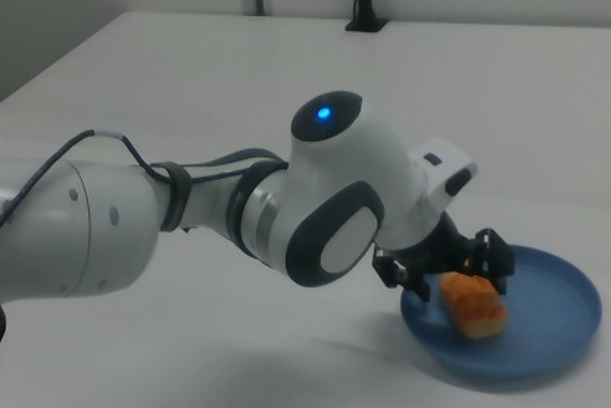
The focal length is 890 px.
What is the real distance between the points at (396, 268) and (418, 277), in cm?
4.7
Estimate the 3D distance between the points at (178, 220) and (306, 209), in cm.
12.9
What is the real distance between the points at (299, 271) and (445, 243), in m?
0.195
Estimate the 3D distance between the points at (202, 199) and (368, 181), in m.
0.161
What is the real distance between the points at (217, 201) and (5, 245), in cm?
29.2
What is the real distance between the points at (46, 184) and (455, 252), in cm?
48.5
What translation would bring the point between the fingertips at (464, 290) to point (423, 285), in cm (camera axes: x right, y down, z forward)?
-4.5, -0.6, 1.4
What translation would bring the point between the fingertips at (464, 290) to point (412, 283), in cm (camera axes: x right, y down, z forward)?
-6.3, -1.0, -1.5
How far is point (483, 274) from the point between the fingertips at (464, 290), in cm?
6.8
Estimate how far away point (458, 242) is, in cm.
94.8
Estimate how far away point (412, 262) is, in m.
0.940
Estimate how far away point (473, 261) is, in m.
0.982
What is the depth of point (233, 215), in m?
0.868
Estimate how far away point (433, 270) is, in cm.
99.5
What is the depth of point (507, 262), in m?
0.968
